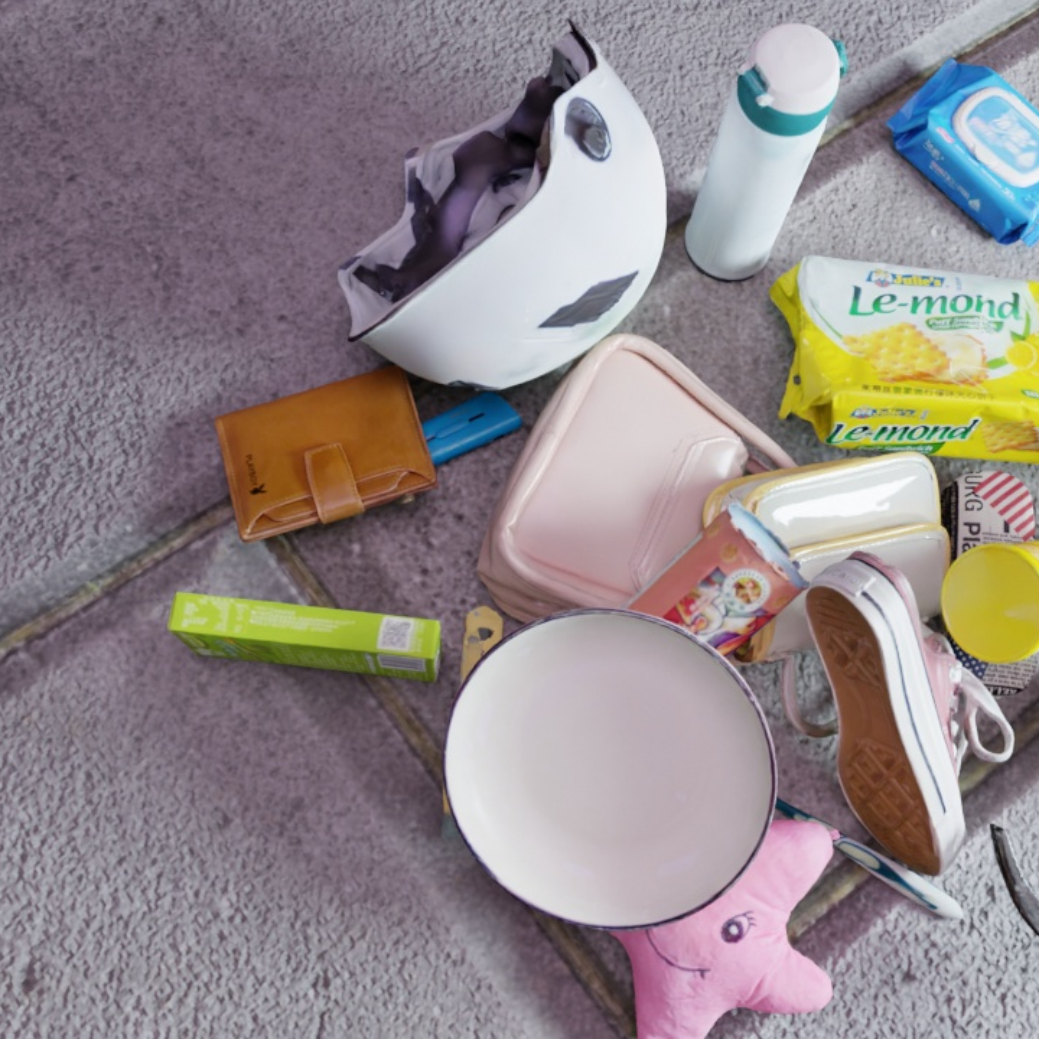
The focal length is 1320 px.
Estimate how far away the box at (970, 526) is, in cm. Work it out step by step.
Edge pixels: (985, 471), (1003, 696)
Real span across the line of sight: about 15.9 cm
Apparent span = sqrt((1003 - 985)^2 + (696 - 471)^2) = 226 px
Depth = focal length * real span / apparent span = 1320 * 15.9 / 226 = 92.9 cm
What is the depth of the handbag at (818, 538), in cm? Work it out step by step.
Edge pixels: (823, 462), (823, 737)
Real span across the line of sight: about 18.2 cm
Apparent span = 737 - 462 = 275 px
Depth = focal length * real span / apparent span = 1320 * 18.2 / 275 = 87.4 cm
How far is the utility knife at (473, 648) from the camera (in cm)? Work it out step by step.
Edge pixels: (487, 605), (457, 835)
Real span across the line of sight: about 15.0 cm
Apparent span = sqrt((487 - 457)^2 + (835 - 605)^2) = 232 px
Depth = focal length * real span / apparent span = 1320 * 15.0 / 232 = 85.3 cm
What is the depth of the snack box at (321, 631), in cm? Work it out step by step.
Edge pixels: (169, 619), (439, 650)
Real span across the line of sight: about 16.9 cm
Apparent span = sqrt((439 - 169)^2 + (650 - 619)^2) = 272 px
Depth = focal length * real span / apparent span = 1320 * 16.9 / 272 = 82.0 cm
